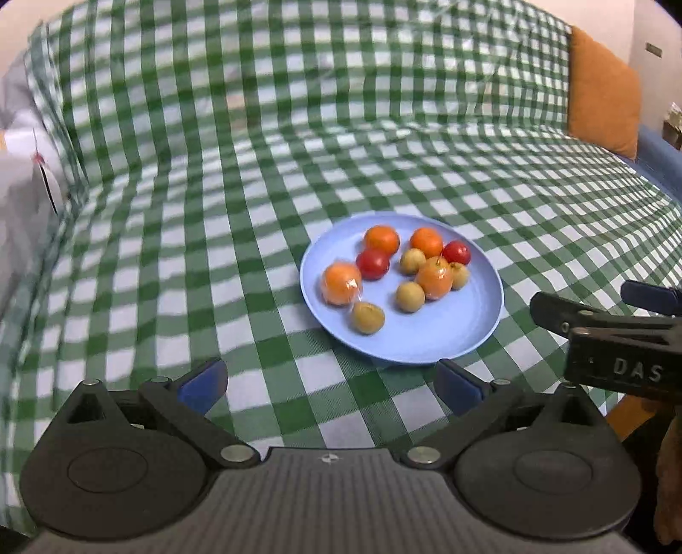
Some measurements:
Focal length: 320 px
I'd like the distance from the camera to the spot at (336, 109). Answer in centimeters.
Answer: About 58.7 cm
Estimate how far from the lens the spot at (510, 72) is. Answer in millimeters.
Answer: About 617 mm
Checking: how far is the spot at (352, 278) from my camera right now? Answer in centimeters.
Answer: About 28.0 cm
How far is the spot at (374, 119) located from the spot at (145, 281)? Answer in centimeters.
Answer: About 55.9 cm
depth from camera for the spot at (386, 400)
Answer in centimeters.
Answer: About 23.0 cm
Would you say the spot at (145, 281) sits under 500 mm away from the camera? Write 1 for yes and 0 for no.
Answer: 1
